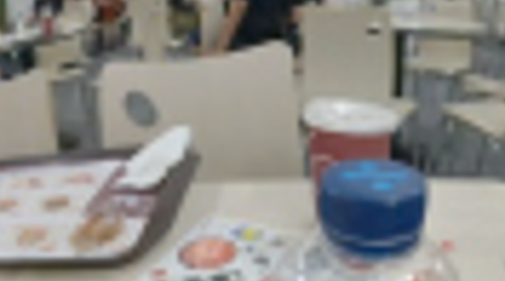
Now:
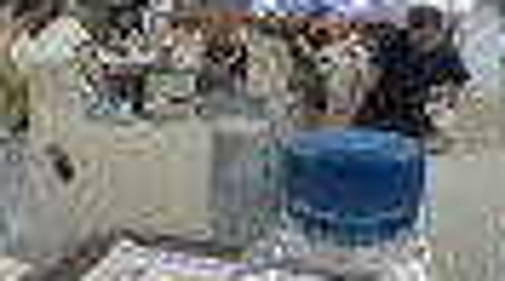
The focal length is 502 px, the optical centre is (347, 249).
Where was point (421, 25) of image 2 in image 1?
out of view
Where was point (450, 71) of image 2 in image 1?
out of view
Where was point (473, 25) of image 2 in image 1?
out of view
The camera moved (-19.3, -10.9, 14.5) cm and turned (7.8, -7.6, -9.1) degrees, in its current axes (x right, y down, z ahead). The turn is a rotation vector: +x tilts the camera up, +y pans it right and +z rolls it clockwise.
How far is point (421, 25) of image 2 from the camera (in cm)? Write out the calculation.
In image 1: out of view, so can't triangulate
Depth by eye ≈ 228.6 cm
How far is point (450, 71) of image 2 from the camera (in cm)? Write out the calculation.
In image 1: out of view, so can't triangulate
Depth by eye ≈ 239.9 cm
